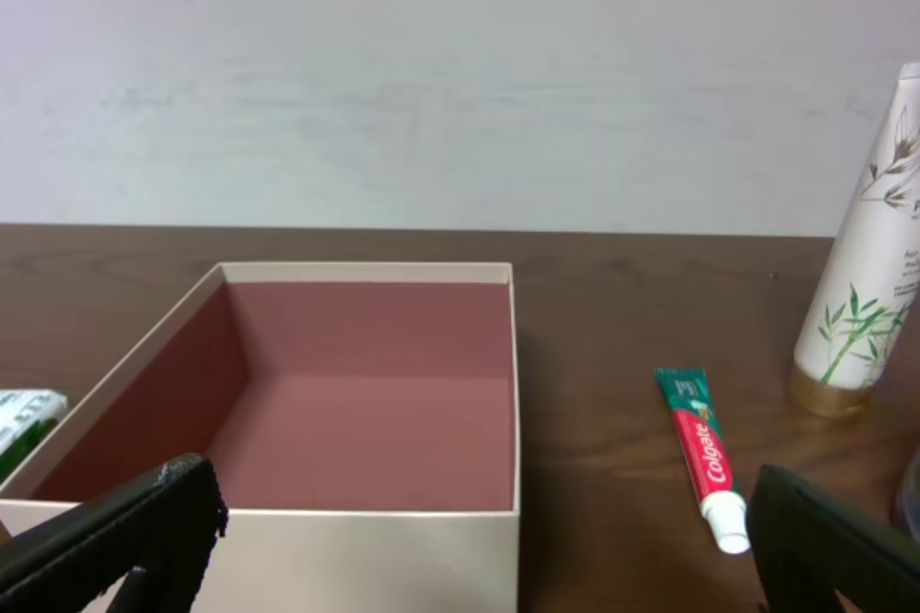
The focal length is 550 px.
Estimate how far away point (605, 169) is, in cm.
56.4
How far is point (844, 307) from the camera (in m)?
0.318
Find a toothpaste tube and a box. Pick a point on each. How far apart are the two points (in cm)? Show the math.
Toothpaste tube: at (682, 382), depth ≈ 37.3 cm
Box: at (319, 372), depth ≈ 39.5 cm
Difference across the image ≈ 25.2 cm
Depth difference = 39.5 - 37.3 = 2.2 cm
Straight-line distance = √(difference across the image² + depth difference²) = √(25.2² + 2.2²) = 25.3 cm
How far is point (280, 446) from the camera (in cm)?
33.9
